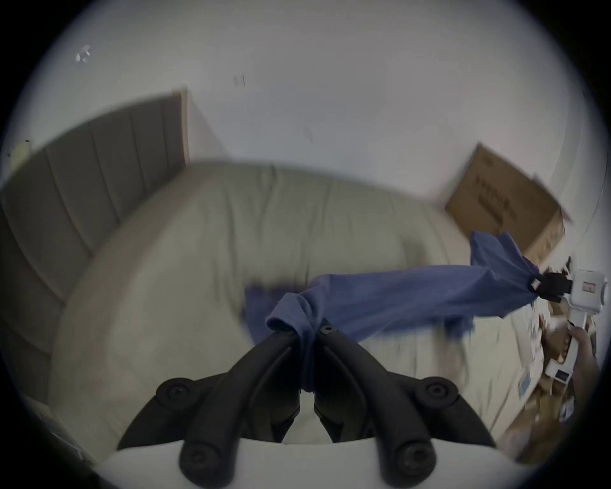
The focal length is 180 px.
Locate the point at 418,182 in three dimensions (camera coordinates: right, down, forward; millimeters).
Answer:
(621, -346, 834)

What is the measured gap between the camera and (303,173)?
733 millimetres

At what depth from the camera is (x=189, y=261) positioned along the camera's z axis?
32.9 cm

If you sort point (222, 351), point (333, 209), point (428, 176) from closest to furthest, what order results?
point (222, 351), point (333, 209), point (428, 176)

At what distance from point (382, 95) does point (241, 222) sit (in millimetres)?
763

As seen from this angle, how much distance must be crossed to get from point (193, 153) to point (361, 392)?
1029 millimetres

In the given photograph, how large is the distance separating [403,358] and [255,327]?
0.274 m

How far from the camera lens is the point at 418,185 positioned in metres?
0.844

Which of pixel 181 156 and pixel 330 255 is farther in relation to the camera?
pixel 181 156

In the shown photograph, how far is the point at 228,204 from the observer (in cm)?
49.0

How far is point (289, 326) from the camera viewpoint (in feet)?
0.292

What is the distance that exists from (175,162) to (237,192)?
1.347 ft

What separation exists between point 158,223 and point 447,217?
1231 mm

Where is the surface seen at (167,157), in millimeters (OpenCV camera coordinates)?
(-568, -362, 544)

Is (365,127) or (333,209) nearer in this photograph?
(333,209)

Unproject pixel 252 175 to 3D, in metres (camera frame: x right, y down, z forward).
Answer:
(-0.205, -0.268, 0.642)

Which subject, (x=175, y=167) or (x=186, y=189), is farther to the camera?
(x=175, y=167)

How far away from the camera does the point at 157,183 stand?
20.70 inches

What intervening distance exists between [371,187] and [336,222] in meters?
0.399

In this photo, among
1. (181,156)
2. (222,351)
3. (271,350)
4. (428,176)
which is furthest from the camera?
(428,176)

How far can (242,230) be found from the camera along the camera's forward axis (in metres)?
0.422

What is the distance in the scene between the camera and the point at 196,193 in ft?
1.674

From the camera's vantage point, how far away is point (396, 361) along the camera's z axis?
10.10 inches
